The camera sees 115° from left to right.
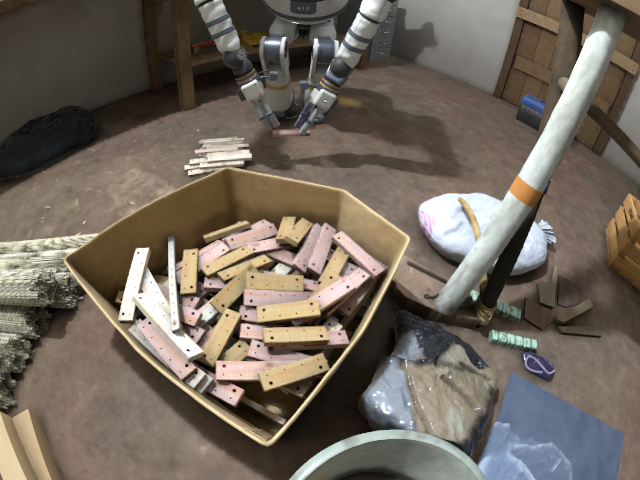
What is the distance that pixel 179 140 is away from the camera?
3.750ft

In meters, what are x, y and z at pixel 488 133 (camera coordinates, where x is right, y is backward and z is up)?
(0.912, -1.497, 0.577)

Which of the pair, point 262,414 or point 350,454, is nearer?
point 350,454

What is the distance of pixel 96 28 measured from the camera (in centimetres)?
113.2

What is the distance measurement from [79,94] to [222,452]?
6.076 feet

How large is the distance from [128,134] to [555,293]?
5.598 feet

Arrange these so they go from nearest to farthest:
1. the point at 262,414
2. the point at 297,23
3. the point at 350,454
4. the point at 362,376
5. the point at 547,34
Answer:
the point at 350,454, the point at 262,414, the point at 362,376, the point at 297,23, the point at 547,34

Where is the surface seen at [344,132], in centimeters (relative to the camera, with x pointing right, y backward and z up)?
(10.2, -127.2, 44.6)

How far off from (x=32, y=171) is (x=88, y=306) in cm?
90.1

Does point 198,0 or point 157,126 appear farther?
point 157,126

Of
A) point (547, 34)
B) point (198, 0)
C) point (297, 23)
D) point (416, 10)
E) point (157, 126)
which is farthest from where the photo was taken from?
point (416, 10)

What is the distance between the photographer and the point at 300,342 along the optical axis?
0.45 metres

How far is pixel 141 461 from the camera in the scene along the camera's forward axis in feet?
1.31

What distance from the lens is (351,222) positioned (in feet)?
2.13

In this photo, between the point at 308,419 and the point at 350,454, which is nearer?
the point at 350,454

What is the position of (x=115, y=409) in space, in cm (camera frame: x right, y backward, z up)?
(-38.6, -45.7, -32.0)

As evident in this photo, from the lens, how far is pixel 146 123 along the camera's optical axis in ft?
4.11

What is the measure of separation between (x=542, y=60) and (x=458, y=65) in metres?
0.74

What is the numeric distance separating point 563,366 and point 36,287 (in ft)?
4.00

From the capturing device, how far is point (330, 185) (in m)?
0.99

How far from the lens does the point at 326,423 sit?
0.50m

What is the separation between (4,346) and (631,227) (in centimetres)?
185.9

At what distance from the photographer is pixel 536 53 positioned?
66.96 inches
